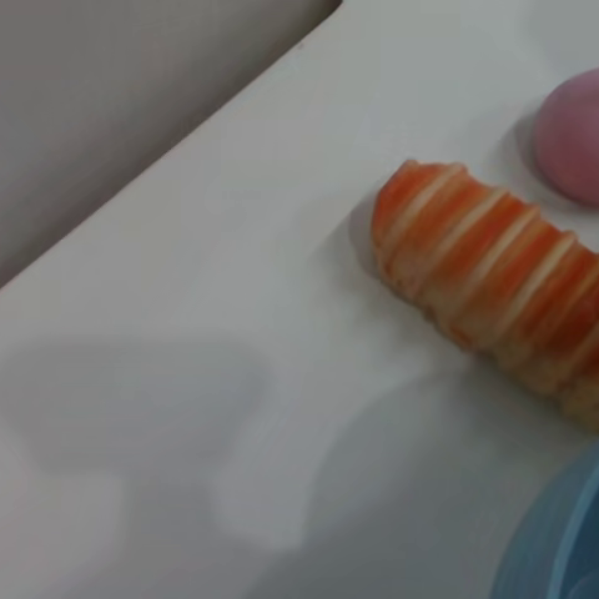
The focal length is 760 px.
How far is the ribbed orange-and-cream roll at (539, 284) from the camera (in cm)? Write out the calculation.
Physical span ≈ 5.8 cm
Edges: (490, 358), (572, 235)
Span in the image = √((572 − 490)² + (358 − 235)²) = 148 px
Distance from the camera = focal length × physical span ÷ span in the image = 760 × 5.8 ÷ 148 = 29.8 cm
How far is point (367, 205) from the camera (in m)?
0.346
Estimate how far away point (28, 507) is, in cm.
28.2
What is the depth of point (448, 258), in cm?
29.6
